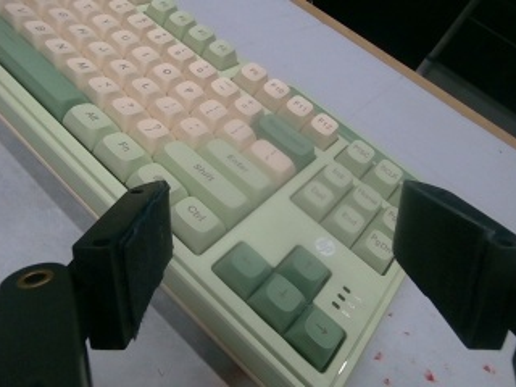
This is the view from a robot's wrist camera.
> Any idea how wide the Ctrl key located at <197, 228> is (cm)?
Approx. 2 centimeters
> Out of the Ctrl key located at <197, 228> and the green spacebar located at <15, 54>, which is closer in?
The Ctrl key
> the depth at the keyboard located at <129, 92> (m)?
Approx. 0.19 meters
